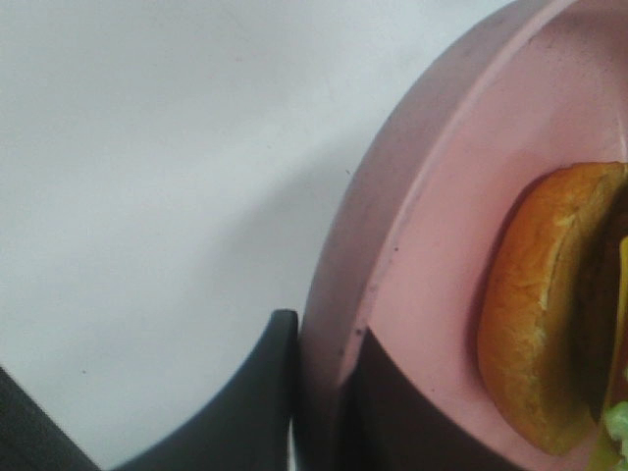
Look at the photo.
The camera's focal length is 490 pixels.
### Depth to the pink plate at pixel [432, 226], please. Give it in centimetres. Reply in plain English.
Measured from the camera, the pink plate at pixel [432, 226] is 13.6 cm away.

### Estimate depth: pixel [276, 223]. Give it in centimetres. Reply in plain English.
From the lens, pixel [276, 223] is about 30.1 cm away.

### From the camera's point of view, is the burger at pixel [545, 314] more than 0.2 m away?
no

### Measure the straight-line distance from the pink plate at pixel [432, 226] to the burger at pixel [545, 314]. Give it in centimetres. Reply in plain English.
The pink plate at pixel [432, 226] and the burger at pixel [545, 314] are 4.4 cm apart.

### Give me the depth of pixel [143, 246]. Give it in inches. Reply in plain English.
From the viewpoint of this photo, pixel [143, 246] is 10.0 in away.

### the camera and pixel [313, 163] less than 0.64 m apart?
yes

